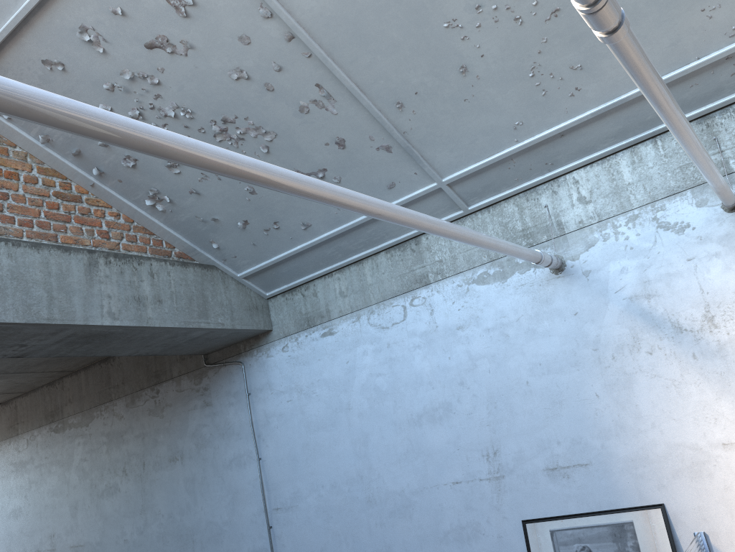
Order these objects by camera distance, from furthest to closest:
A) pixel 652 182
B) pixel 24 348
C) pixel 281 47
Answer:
pixel 24 348, pixel 652 182, pixel 281 47

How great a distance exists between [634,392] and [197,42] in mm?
3994

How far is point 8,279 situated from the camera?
475 cm

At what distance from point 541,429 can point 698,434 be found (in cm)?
112

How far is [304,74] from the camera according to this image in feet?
14.9

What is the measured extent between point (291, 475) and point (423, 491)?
62.3 inches

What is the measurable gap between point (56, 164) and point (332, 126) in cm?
245

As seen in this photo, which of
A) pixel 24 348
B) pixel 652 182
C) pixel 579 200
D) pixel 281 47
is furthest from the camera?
pixel 24 348

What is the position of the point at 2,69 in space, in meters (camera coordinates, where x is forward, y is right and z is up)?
(4.67, -2.68, 1.52)

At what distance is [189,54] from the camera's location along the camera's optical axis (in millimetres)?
4458

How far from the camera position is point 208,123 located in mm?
4969

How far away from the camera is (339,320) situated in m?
6.35

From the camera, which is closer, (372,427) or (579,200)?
(579,200)

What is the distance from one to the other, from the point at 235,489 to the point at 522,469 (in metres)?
3.38

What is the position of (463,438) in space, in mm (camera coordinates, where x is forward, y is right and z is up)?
(5453, 821, -1393)

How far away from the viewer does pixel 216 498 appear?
7155 millimetres

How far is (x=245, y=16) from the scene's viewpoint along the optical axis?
4191 millimetres

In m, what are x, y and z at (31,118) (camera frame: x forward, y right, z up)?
(1.72, -0.91, 0.42)

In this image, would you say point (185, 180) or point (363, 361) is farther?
point (363, 361)

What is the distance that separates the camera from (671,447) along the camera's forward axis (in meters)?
4.51

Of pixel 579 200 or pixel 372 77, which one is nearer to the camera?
pixel 372 77

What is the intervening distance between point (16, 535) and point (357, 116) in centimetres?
873

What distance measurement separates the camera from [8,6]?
4249mm
